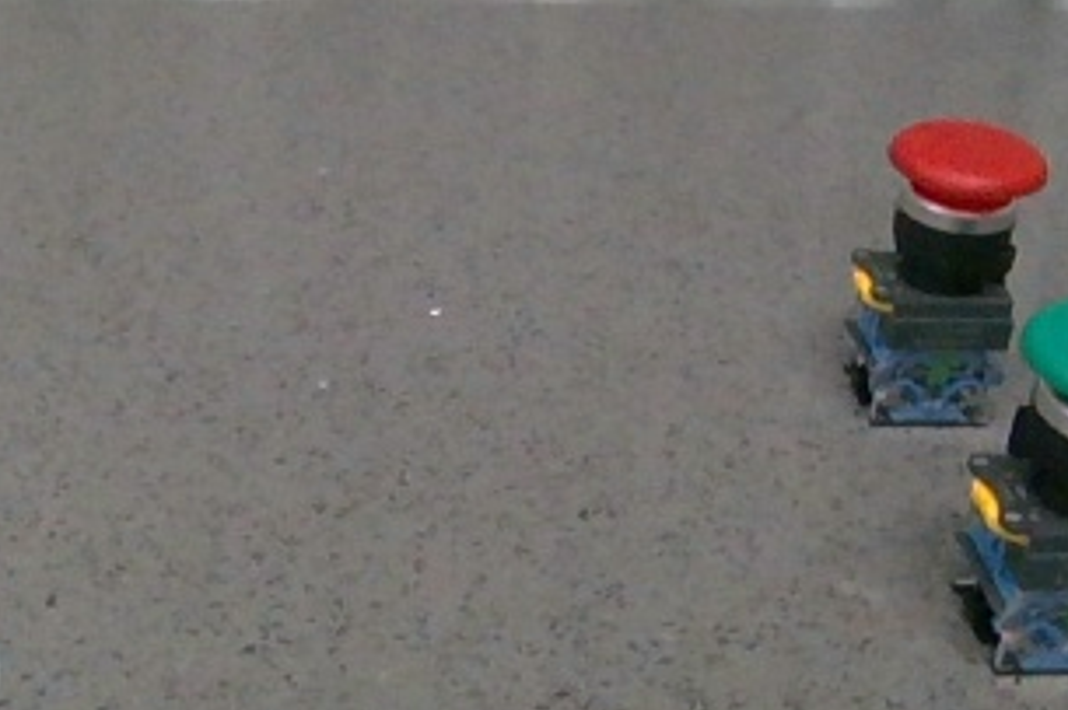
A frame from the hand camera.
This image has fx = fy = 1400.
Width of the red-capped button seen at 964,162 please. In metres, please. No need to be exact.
Roughly 0.04 metres.
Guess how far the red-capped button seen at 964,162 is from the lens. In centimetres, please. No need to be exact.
Roughly 34 centimetres.
